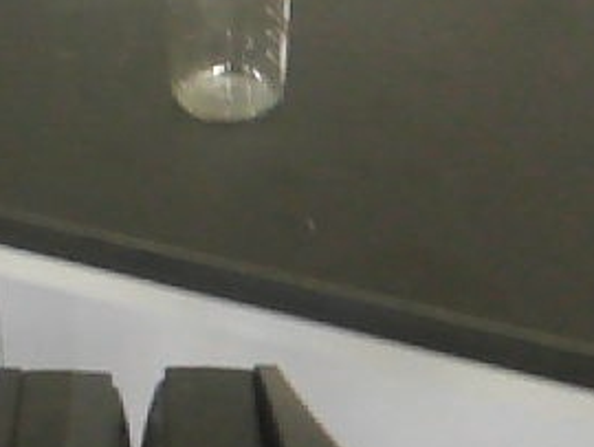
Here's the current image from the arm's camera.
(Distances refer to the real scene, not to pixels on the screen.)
<question>Measure the straight-line distance from point (537, 271) to point (300, 296).</question>
<answer>4.4 in.</answer>
<question>Depth reading at point (592, 320)?</question>
<answer>20.1 in.</answer>
<question>depth from camera for point (293, 329)</question>
<answer>20.8 in.</answer>
<question>What depth would a depth sensor at the camera report for point (300, 296)?</question>
<answer>20.4 in.</answer>
